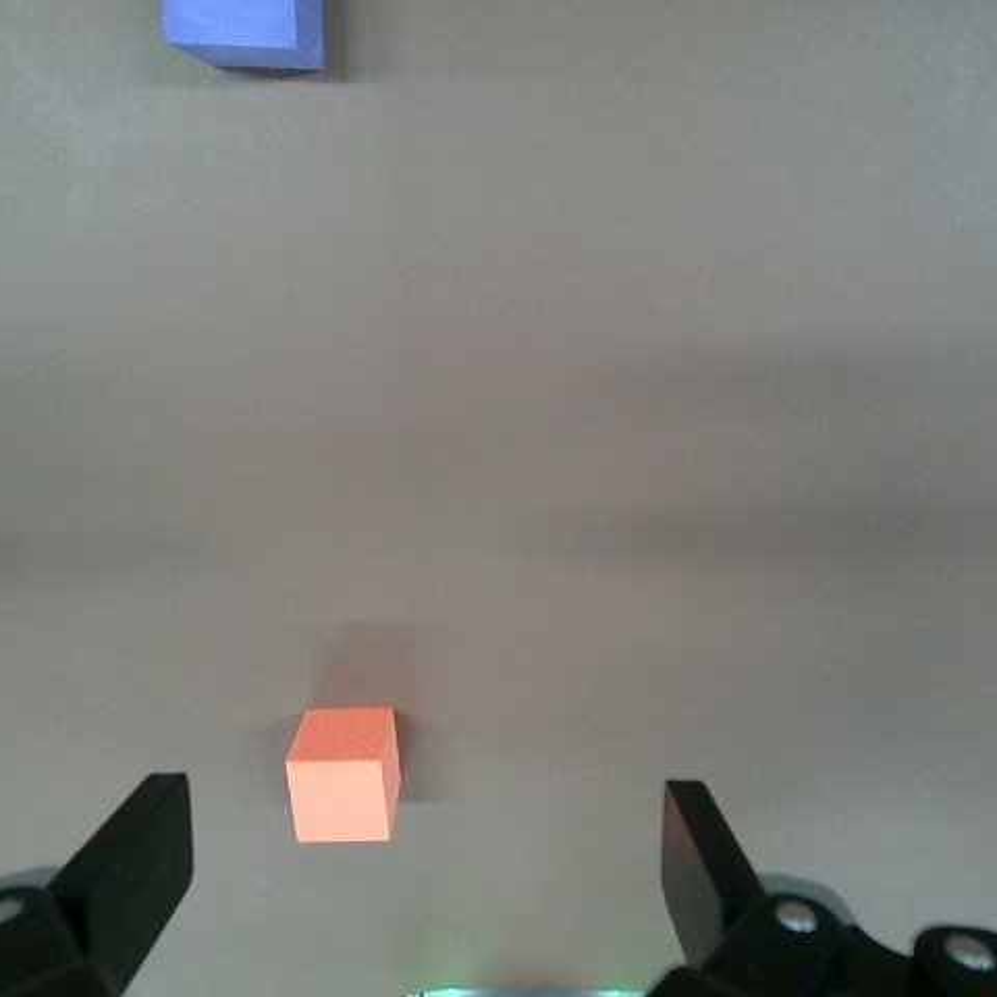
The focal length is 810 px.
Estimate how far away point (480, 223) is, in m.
0.442
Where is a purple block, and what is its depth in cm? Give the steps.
Location: (241, 32)
Edge pixels: (165, 36), (325, 36)
Size in the image = 325 - 165 = 160 px
Physical size ~ 7.5 cm
Distance = focal length * physical size / size in the image = 810 * 7.5 / 160 = 38.0 cm
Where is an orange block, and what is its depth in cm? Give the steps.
Location: (341, 771)
Edge pixels: (343, 709), (343, 842)
Size in the image = 842 - 709 = 133 px
Physical size ~ 8.4 cm
Distance = focal length * physical size / size in the image = 810 * 8.4 / 133 = 51.2 cm
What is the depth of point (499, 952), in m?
0.631
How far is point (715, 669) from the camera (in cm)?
53.9
